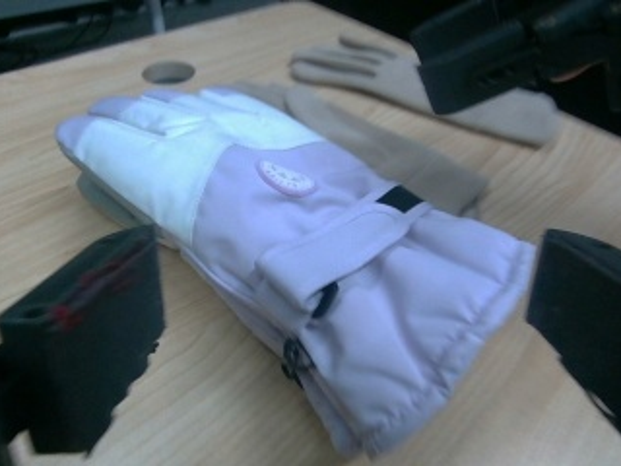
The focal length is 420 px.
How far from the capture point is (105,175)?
20.6 cm

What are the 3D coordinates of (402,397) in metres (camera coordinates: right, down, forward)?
(0.031, 0.055, 0.142)

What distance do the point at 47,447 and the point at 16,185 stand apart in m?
0.277

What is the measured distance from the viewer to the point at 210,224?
18.2 cm

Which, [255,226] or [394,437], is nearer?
[394,437]

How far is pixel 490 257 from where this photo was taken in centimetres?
16.8

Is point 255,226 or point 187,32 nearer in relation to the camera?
point 255,226

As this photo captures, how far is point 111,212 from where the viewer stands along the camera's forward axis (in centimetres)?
25.7

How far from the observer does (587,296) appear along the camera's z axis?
0.076m

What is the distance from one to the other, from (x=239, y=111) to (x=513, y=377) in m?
0.202

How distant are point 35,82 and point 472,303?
41.4 centimetres

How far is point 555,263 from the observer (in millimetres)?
84

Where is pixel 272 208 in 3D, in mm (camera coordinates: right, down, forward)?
(-16, -11, 183)

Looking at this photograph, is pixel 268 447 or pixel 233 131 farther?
pixel 233 131

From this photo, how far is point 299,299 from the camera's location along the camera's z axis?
0.150 meters

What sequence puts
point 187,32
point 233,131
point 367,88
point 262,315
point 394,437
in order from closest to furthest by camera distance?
point 394,437
point 262,315
point 233,131
point 367,88
point 187,32

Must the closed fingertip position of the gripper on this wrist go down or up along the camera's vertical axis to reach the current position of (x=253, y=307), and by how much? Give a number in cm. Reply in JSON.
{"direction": "down", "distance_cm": 2.4}

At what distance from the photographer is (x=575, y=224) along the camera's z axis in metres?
0.292

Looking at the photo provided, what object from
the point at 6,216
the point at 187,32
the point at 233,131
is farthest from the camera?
the point at 187,32

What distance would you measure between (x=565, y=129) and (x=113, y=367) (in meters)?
0.423

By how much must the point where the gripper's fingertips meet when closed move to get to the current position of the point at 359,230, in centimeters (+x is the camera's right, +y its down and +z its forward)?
(1.2, -0.9, 6.4)

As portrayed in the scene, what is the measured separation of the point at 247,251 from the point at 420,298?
0.234ft

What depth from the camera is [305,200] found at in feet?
0.626

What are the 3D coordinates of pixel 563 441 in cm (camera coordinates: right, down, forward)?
(11.5, 9.5, 19.0)

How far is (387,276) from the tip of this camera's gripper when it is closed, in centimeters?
5.8

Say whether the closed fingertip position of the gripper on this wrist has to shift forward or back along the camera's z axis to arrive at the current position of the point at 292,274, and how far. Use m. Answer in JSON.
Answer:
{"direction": "forward", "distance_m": 0.042}

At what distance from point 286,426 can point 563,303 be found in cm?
14.1
